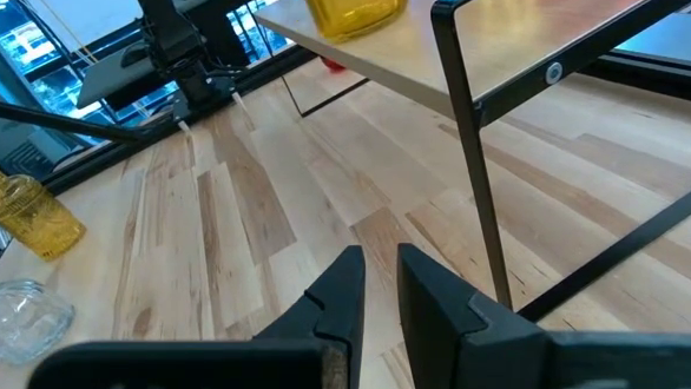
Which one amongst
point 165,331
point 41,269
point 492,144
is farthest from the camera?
point 41,269

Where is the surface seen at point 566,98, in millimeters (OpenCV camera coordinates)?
(206, -90, 355)

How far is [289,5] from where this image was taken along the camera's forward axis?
39.3 centimetres

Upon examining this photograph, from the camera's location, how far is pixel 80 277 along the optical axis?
0.427 meters

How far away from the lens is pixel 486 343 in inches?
2.21

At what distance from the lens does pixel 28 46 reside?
9.176 ft

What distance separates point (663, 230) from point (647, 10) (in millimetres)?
146

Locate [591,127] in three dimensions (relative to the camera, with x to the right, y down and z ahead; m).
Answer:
(0.203, -0.055, 0.315)

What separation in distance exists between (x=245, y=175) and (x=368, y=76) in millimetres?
299

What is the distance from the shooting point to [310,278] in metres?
0.300

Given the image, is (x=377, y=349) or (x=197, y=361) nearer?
(x=197, y=361)

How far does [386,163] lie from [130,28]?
3216 mm

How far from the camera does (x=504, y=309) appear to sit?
6.8 cm

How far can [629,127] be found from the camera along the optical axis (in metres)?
0.300

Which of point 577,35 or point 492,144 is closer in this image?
point 577,35

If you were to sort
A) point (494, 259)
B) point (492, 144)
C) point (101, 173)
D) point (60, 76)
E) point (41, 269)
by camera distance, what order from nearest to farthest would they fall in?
point (494, 259) → point (492, 144) → point (41, 269) → point (101, 173) → point (60, 76)

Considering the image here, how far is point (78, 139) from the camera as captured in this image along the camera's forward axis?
6.059ft

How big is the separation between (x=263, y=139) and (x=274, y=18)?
0.188 metres

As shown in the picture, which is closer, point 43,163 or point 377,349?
point 377,349

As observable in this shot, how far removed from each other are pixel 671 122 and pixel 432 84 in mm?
254

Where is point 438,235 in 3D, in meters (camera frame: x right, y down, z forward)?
(0.069, 0.030, 0.287)

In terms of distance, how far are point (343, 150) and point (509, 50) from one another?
291 millimetres

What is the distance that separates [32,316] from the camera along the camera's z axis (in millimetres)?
345
